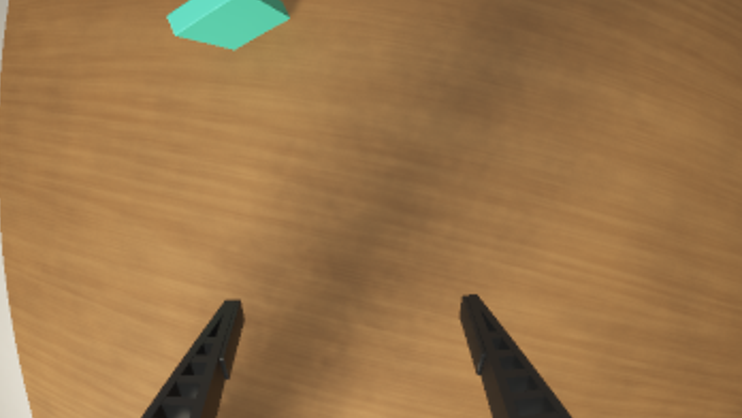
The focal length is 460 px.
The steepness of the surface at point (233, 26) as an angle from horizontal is 90 deg.
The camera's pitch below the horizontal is 76 deg.
